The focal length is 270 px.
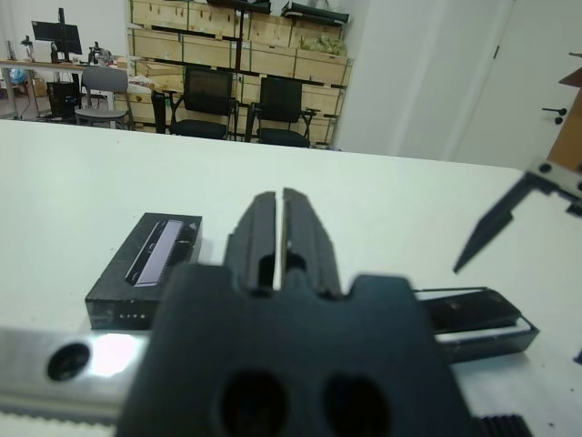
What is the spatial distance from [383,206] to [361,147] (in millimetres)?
2618

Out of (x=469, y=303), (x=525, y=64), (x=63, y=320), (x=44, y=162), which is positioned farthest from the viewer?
(x=525, y=64)

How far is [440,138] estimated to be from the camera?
2.689 meters

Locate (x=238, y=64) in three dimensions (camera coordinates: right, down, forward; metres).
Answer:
(-0.356, -1.530, 2.638)

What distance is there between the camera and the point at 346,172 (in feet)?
1.861

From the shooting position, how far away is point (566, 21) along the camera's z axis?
174.3 cm

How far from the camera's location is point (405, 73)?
8.278ft

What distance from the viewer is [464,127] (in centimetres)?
264.0

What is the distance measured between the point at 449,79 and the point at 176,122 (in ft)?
8.384

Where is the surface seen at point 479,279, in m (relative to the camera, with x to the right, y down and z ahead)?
(0.214, 0.062, 0.278)

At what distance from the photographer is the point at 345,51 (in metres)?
2.799

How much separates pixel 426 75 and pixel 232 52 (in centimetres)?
187.5

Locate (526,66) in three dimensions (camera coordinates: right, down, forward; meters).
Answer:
(2.000, -1.225, 2.062)

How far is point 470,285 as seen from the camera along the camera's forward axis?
267mm

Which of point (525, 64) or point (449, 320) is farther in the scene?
point (525, 64)

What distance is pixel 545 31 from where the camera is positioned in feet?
6.251

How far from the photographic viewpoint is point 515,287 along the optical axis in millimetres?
274

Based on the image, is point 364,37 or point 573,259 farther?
point 364,37

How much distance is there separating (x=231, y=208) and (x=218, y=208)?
0.017m

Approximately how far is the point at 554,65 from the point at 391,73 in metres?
1.184

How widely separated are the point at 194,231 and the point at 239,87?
8.934 ft

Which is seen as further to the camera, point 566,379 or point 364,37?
point 364,37

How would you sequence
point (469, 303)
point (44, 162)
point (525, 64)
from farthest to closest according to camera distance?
point (525, 64), point (44, 162), point (469, 303)
